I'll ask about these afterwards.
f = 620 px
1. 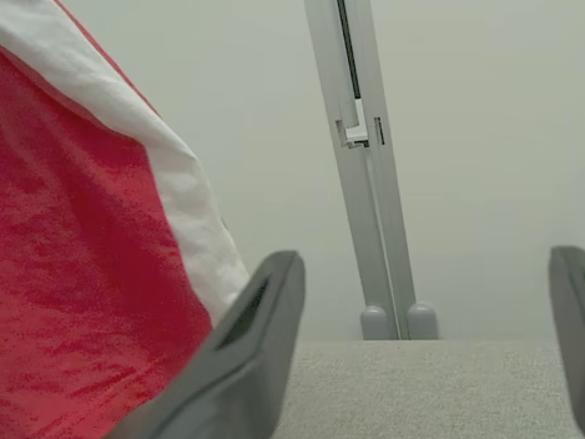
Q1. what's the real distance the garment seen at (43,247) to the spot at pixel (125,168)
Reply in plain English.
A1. Around 53 millimeters.

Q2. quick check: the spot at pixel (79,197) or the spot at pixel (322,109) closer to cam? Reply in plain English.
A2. Pretty sure it's the spot at pixel (79,197).

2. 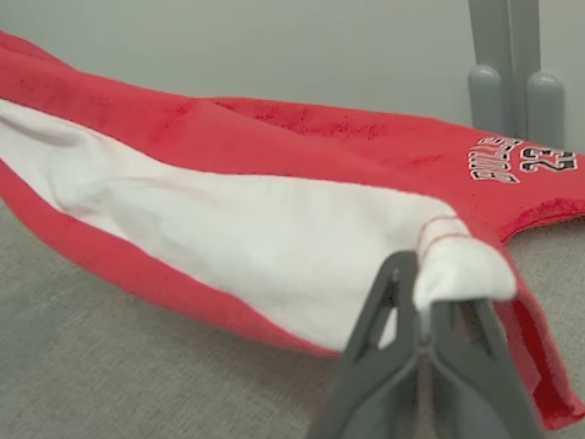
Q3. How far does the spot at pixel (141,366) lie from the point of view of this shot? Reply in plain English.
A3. 306 millimeters from the camera.

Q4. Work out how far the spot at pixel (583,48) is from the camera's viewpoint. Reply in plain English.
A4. It's about 553 millimeters away.

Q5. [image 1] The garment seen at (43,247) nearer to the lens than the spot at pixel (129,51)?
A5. Yep

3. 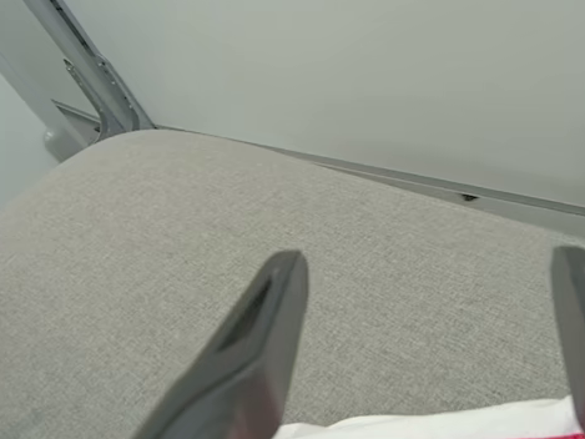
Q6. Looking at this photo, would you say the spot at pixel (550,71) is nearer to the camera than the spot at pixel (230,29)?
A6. Yep

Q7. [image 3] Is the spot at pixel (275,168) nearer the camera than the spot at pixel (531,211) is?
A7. Yep

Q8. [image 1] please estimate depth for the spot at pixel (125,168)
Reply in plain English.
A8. About 302 millimeters from the camera.

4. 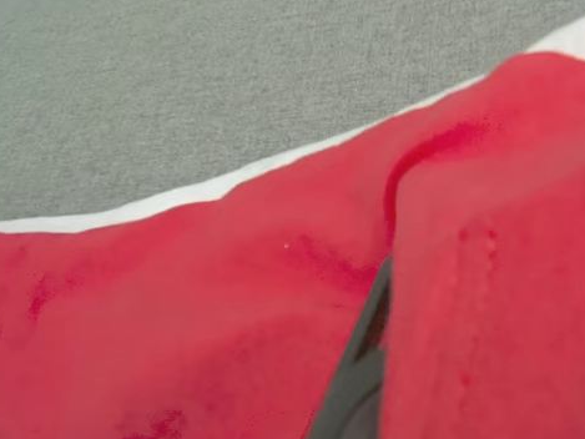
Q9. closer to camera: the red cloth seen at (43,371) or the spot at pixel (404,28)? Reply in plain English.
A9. the red cloth seen at (43,371)

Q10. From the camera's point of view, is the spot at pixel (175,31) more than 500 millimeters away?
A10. Nope

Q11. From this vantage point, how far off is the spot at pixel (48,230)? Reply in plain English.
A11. Roughly 210 millimeters from the viewpoint.

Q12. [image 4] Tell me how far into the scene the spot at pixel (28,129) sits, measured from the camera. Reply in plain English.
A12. 306 millimeters or so.

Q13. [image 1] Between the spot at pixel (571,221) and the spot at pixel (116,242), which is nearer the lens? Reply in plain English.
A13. That's the spot at pixel (116,242).

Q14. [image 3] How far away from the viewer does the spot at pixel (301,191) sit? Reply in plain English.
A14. The depth is 461 millimeters.

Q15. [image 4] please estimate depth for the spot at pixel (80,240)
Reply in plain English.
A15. 198 millimeters, roughly.

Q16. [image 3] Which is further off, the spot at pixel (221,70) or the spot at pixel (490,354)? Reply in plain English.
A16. the spot at pixel (221,70)

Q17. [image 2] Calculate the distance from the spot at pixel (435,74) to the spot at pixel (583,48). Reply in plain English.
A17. Approximately 179 millimeters.

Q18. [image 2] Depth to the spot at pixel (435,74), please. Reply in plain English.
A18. It's roughly 692 millimeters from the lens.

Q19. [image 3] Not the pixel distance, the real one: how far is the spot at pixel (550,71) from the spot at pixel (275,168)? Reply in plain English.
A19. Just about 306 millimeters.

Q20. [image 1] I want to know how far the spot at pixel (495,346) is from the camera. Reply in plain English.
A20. About 481 millimeters.

